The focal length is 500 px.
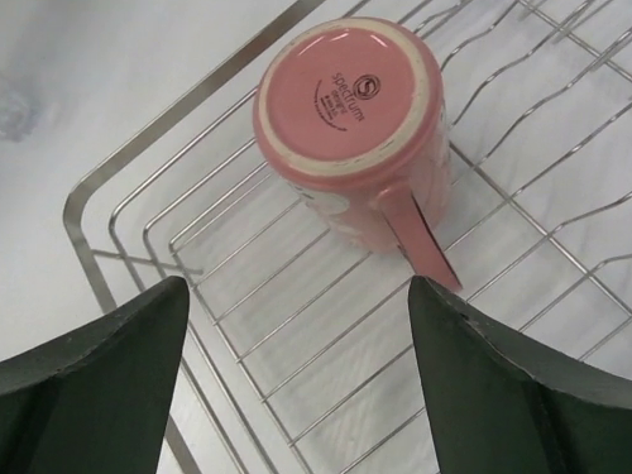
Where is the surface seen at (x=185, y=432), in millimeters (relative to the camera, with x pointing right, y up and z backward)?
(-88, -132, -337)

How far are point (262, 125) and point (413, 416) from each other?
19.5 cm

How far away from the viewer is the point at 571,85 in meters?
0.334

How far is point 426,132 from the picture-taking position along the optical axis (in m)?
0.203

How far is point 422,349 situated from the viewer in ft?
0.442

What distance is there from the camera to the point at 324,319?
1.098 feet

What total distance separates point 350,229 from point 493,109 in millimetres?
160

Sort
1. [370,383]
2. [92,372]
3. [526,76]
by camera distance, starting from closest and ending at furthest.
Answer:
1. [92,372]
2. [370,383]
3. [526,76]

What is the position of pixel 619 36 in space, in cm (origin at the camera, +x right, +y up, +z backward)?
(20.7, 13.7, -33.1)

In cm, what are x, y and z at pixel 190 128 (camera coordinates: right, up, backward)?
(-10.6, 9.1, -41.1)

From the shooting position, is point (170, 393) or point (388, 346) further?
point (388, 346)

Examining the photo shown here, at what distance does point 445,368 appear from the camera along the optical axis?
0.113 meters

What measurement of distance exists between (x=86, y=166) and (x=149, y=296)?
35.8 centimetres

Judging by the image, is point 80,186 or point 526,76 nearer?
point 80,186

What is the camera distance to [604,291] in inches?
11.54

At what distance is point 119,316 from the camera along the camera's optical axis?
106mm

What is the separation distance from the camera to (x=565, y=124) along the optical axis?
1.080ft

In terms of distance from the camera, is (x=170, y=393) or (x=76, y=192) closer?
(x=170, y=393)

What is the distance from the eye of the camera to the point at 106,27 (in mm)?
477

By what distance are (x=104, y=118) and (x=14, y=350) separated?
0.210m

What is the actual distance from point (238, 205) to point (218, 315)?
0.274ft

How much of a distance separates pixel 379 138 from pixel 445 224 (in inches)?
5.67

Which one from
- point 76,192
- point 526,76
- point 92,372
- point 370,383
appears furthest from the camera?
point 526,76
